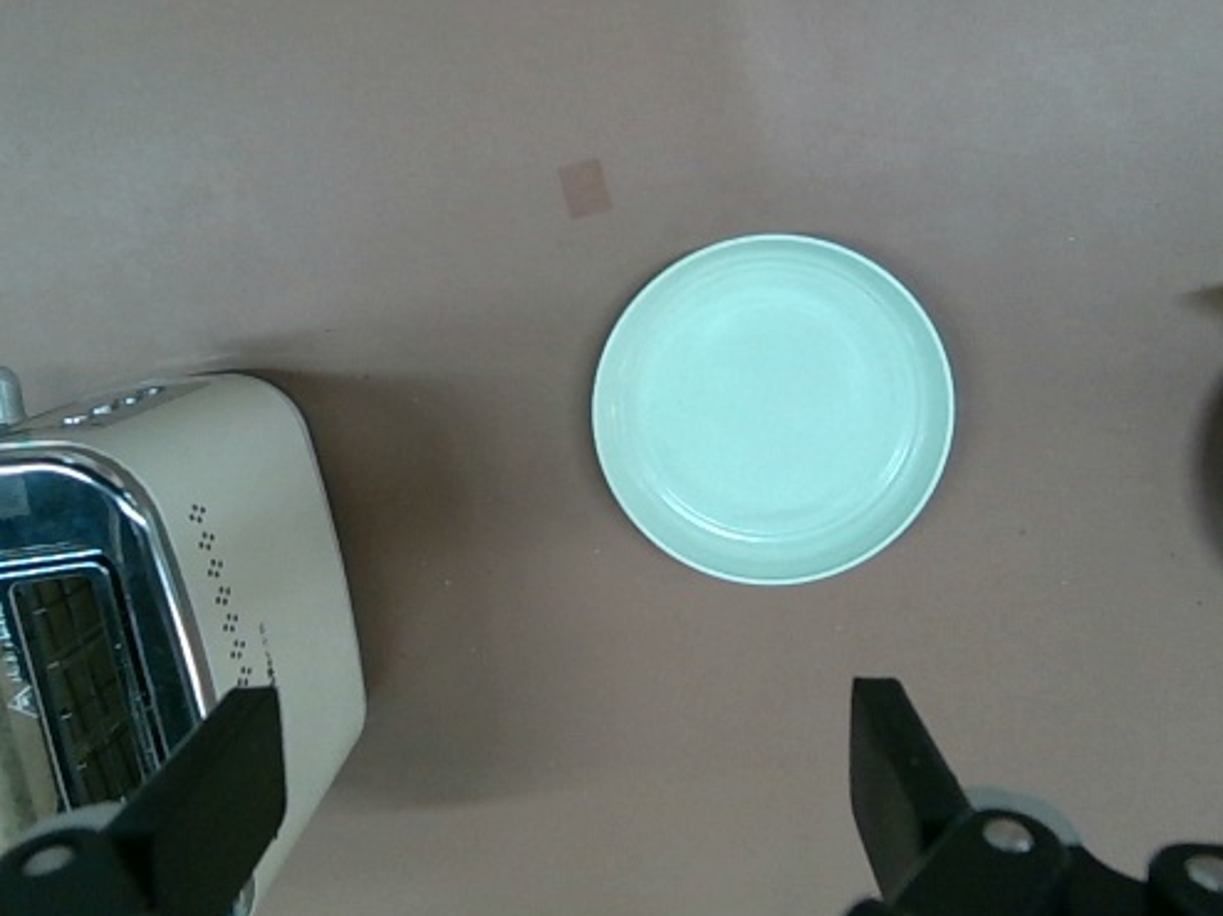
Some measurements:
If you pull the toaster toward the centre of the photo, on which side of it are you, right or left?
right
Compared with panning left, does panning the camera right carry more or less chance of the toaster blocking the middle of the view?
less
